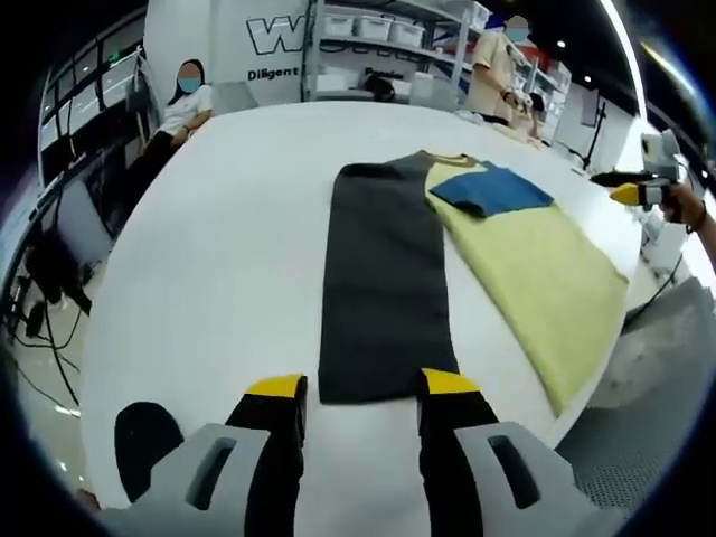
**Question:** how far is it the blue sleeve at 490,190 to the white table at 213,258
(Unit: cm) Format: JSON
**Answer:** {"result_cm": 39.1}

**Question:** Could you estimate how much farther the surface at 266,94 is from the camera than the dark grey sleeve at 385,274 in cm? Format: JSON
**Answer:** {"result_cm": 162.4}

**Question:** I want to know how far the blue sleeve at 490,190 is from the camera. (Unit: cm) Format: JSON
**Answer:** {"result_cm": 33.1}

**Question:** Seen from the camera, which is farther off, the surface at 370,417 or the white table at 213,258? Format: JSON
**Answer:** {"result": "white table at 213,258"}

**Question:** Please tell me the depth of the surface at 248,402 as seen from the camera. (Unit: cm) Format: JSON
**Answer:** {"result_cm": 7.4}

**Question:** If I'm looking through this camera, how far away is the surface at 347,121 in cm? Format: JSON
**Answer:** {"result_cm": 56.0}

